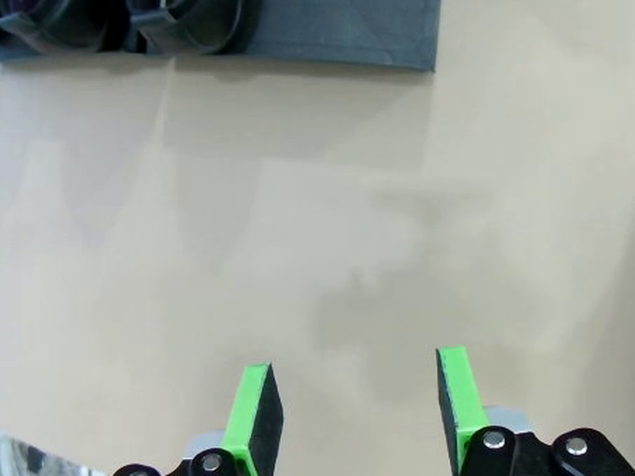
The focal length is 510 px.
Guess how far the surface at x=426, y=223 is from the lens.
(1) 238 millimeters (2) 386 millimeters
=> 2
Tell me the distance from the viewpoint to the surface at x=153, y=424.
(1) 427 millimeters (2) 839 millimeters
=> 1
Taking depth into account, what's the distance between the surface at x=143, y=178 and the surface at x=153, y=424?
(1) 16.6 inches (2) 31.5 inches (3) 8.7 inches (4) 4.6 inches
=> 3
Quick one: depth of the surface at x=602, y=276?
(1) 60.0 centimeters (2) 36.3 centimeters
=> 2
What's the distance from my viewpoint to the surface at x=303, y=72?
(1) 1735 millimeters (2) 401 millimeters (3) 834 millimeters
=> 2
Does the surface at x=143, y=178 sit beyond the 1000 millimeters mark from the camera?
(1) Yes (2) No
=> 2
